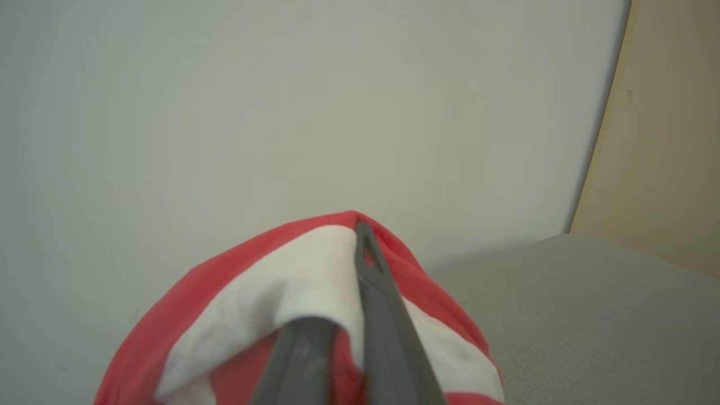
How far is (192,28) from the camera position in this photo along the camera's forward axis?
0.32 metres

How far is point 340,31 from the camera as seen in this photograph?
384 mm

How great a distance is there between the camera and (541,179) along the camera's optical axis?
678 millimetres

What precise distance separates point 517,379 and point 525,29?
583mm

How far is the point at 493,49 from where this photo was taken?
0.49 metres

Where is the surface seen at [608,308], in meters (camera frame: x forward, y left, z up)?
(0.345, -0.323, -0.112)

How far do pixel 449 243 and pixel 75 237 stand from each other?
25.56 inches

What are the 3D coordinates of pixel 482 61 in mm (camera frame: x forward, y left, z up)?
(490, -219, 292)

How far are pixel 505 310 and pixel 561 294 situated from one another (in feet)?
0.32

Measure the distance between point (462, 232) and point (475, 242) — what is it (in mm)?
57

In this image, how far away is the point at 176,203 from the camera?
38.4cm

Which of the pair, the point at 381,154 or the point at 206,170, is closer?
the point at 206,170

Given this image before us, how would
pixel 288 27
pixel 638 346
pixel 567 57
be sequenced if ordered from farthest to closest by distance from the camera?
pixel 567 57
pixel 288 27
pixel 638 346

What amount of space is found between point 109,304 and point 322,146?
39.9cm

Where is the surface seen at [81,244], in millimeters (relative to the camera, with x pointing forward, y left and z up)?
(353, 376, -30)

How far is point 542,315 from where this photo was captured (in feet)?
1.13

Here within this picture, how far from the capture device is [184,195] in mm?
385

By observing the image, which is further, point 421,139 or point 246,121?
point 421,139

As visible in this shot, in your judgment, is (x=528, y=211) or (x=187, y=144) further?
(x=528, y=211)

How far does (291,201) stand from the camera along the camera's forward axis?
0.45 meters

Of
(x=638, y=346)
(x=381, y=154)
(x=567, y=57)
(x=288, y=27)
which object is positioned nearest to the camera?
(x=638, y=346)

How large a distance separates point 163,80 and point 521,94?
24.25 inches

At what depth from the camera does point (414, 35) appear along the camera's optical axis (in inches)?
16.81
